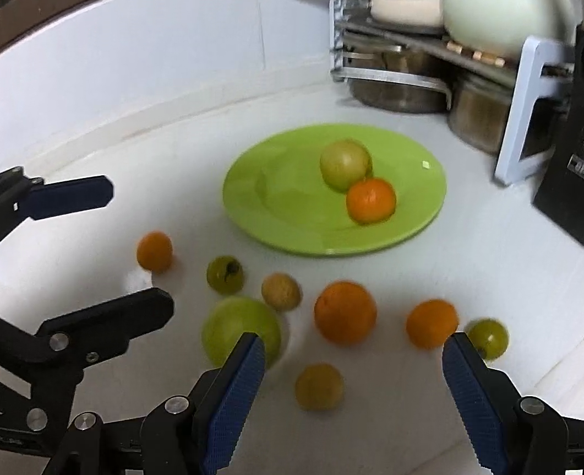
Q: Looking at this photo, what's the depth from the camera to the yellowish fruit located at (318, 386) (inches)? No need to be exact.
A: 7 in
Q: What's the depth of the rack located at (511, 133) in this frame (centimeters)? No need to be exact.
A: 26 cm
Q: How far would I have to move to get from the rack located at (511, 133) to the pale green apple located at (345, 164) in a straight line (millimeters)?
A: 163 mm
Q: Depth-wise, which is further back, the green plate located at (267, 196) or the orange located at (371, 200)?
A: The green plate
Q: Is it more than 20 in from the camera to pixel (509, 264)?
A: No
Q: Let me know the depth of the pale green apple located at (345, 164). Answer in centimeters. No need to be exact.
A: 30 cm
